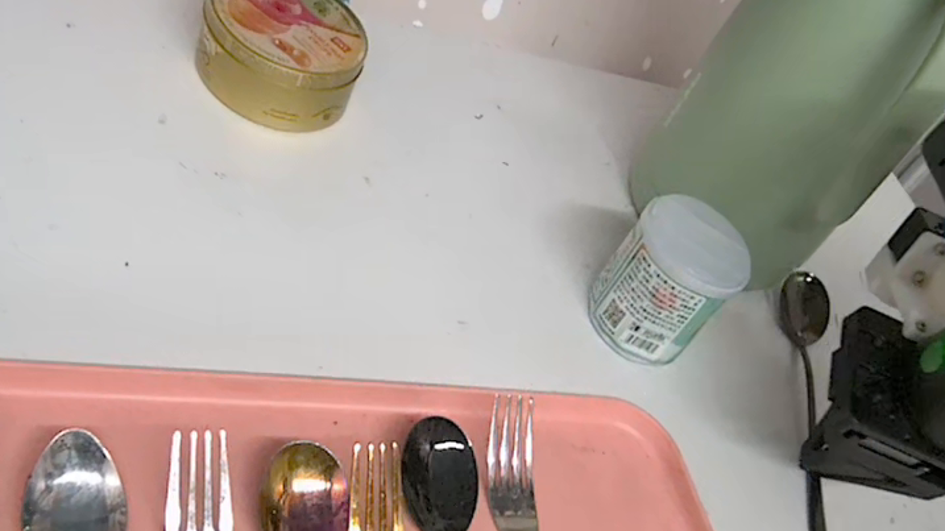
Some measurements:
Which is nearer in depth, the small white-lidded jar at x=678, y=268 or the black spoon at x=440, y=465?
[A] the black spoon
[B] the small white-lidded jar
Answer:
A
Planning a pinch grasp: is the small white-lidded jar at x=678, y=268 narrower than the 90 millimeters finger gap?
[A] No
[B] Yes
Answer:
B
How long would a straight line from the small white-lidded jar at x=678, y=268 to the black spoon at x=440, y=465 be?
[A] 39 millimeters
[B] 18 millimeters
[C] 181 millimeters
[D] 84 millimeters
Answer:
C
